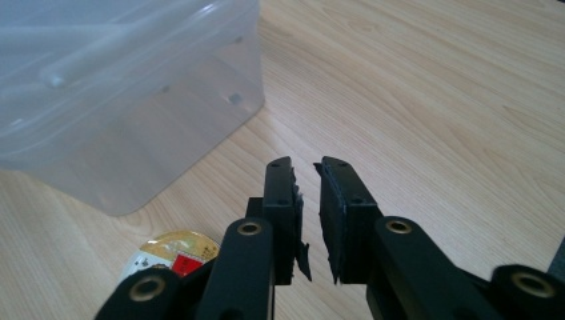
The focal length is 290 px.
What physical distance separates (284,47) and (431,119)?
0.165 m

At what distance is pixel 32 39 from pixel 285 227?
0.134 m

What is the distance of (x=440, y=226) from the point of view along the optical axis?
20.9 cm

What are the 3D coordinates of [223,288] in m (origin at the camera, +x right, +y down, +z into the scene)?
(-0.011, 0.023, 0.052)

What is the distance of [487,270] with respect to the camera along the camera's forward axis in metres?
0.193

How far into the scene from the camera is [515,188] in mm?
221

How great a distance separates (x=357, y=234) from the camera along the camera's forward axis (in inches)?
2.95

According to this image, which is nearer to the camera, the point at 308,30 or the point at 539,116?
the point at 539,116

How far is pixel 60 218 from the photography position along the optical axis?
0.225 meters

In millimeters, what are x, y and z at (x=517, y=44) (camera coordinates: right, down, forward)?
(246, -120, 300)

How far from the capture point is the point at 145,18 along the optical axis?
5.72 inches

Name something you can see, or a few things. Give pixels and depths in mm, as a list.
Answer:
- small round foil-topped cup (177, 254): 184 mm

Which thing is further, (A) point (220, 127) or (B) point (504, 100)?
(B) point (504, 100)

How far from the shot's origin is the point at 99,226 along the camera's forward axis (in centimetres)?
22.0

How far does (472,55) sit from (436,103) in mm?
82

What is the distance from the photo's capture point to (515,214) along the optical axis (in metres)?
0.211

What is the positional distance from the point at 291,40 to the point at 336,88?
84 millimetres

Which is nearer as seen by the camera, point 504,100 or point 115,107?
point 115,107
